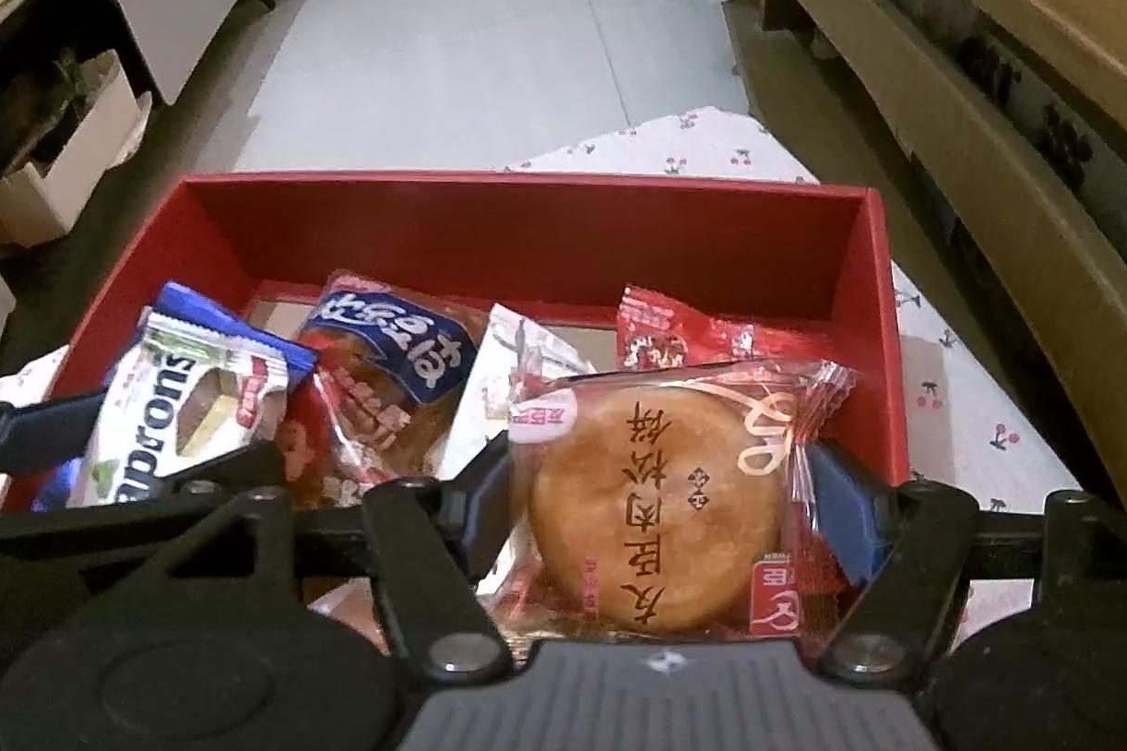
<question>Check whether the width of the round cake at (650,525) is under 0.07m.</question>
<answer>Yes</answer>
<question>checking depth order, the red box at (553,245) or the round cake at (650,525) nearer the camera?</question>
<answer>The round cake</answer>
